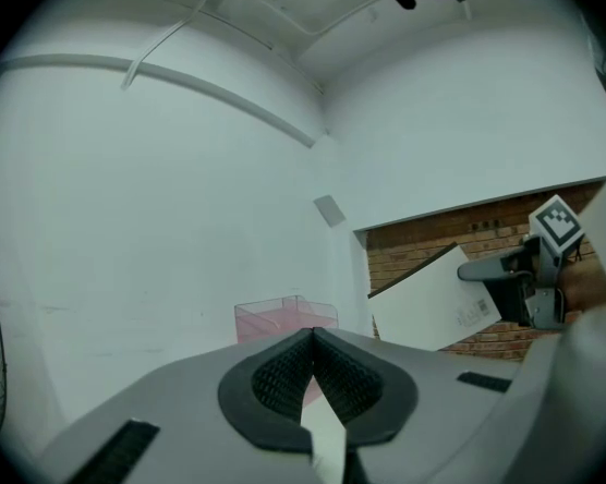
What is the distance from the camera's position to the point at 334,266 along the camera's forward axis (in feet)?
3.585

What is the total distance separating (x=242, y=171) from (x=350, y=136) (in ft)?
2.911

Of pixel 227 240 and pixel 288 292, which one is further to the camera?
pixel 288 292

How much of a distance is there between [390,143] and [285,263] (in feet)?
3.327

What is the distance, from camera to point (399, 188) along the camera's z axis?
0.875m

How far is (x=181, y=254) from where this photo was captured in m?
0.522

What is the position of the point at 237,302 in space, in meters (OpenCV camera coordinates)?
(-0.274, 0.245, 0.627)

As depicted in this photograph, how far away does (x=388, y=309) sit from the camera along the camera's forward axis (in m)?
0.247

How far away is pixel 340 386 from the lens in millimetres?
70

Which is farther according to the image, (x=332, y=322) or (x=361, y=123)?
(x=361, y=123)

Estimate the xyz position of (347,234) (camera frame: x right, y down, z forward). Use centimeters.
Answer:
(29.2, -4.9, 106.6)

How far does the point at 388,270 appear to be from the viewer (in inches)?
39.90

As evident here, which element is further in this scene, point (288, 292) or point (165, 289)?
point (288, 292)

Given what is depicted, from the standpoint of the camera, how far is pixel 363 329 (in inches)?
38.46

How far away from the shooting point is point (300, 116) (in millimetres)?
1078

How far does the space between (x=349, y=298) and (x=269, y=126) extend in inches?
47.65

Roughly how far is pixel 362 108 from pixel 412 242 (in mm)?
1102

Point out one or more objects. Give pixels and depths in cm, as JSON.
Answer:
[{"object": "notebook", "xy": [435, 305], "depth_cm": 19.7}]
